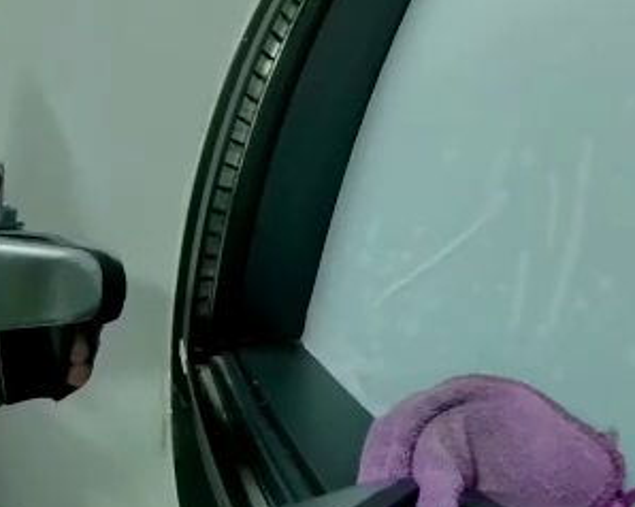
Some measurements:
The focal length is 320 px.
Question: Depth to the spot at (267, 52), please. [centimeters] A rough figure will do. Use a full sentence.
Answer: The spot at (267, 52) is at a depth of 22 centimeters.

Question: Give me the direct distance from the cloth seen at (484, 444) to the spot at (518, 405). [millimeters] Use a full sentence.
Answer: The distance separating the cloth seen at (484, 444) and the spot at (518, 405) is roughly 20 millimeters.

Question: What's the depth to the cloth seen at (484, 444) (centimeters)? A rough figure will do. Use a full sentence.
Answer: The depth of the cloth seen at (484, 444) is 9 centimeters.

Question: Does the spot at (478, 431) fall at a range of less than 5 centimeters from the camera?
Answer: no

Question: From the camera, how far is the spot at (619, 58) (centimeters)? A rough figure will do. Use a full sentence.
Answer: The z-distance from the camera to the spot at (619, 58) is 9 centimeters.

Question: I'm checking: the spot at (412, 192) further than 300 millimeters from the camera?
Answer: no

